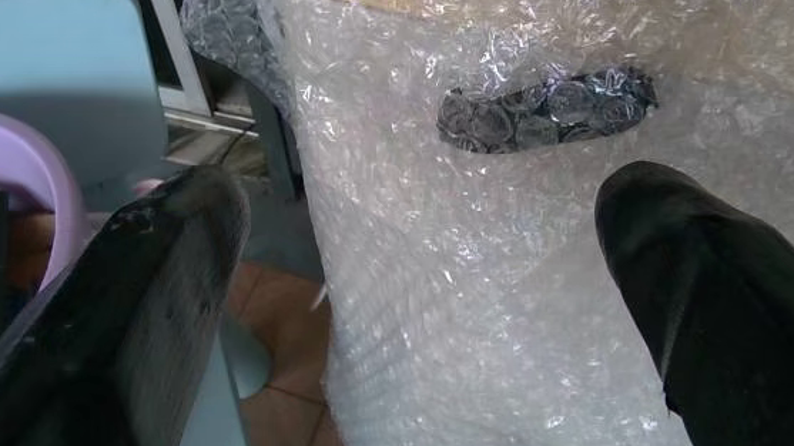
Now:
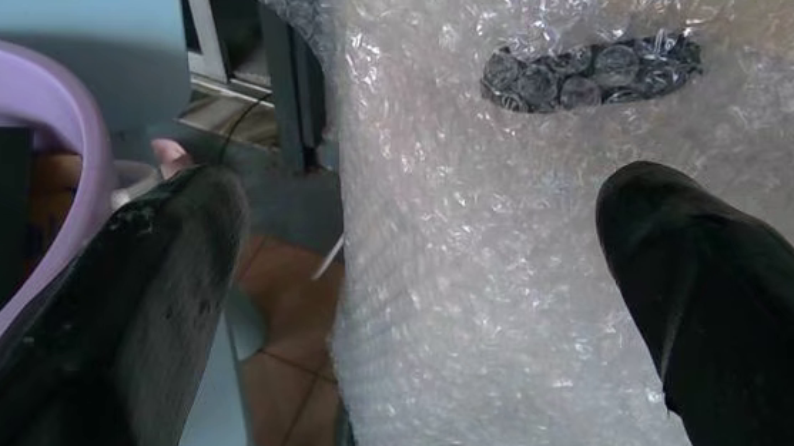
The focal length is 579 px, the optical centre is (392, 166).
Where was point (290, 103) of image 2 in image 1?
[274, 130]
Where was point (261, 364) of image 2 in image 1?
[267, 399]
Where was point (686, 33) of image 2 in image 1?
[635, 66]
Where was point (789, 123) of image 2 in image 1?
[750, 146]
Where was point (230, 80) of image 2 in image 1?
[214, 113]
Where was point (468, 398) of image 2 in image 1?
[466, 437]
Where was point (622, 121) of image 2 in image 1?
[582, 159]
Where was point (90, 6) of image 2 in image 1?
[56, 61]
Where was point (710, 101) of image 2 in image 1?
[667, 131]
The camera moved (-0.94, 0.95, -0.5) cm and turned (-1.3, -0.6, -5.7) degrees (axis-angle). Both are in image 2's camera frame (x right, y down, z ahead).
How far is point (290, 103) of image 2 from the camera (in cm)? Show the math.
Same point in image 1: (274, 130)
Lens distortion: small
Corrected for the turn = (274, 130) rotated by (1.3, 0.6, 5.7) degrees = (285, 106)
Disparity in x = 285 - 290 = -5 px, too small to triangulate
Depth by eye ≈ 97.5 cm
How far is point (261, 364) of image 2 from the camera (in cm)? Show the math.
Same point in image 1: (267, 399)
Lens distortion: small
Corrected for the turn = (267, 399) rotated by (1.3, 0.6, 5.7) degrees = (253, 370)
Disparity in x = 253 - 261 = -8 px, too small to triangulate
Depth by eye ≈ 89.5 cm
